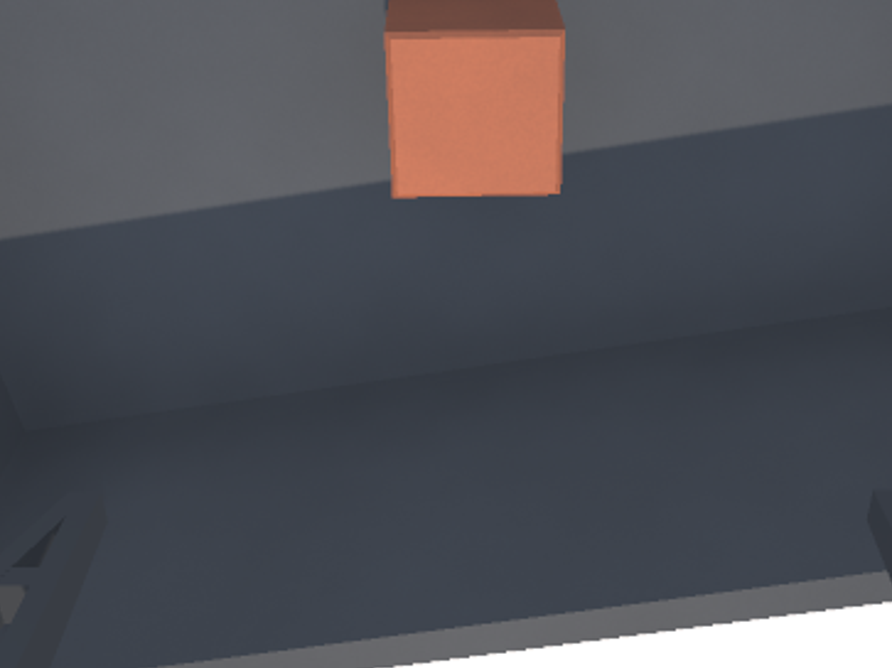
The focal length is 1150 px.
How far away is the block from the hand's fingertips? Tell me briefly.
Distance from the fingertips to the block: 3.8 in.
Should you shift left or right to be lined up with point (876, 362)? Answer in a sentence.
With the gripper as reference, point (876, 362) sits to the right.
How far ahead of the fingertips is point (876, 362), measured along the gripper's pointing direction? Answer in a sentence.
Point (876, 362) lies ahead of the gripper tips, along the gripper axis, by 4.3 in.
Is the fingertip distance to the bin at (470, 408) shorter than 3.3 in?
No.
